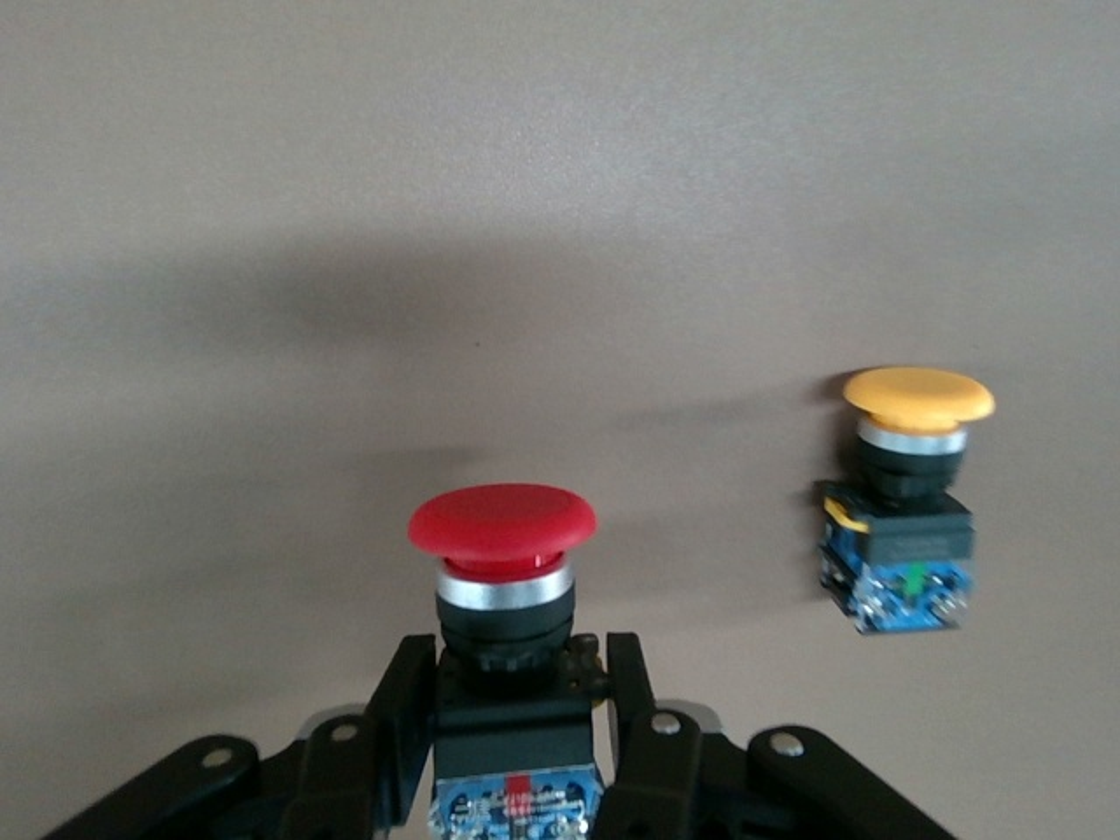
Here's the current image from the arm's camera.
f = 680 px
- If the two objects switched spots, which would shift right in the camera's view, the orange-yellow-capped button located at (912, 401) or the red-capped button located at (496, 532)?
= the red-capped button
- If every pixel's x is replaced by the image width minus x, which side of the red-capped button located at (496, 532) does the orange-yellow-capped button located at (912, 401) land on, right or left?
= left
